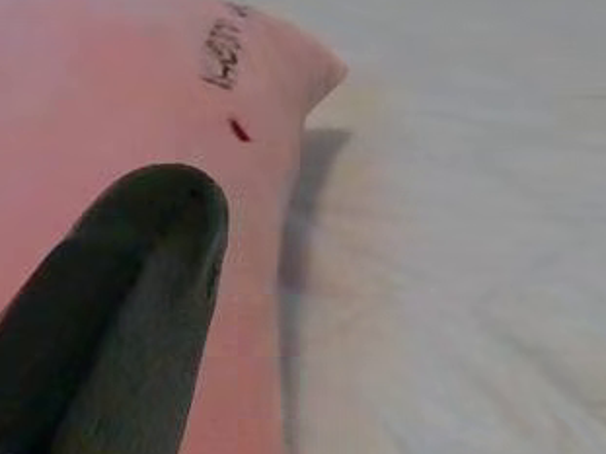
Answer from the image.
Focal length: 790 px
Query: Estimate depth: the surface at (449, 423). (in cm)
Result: roughly 30 centimeters
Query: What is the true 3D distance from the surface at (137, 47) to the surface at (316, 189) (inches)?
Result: roughly 6 inches
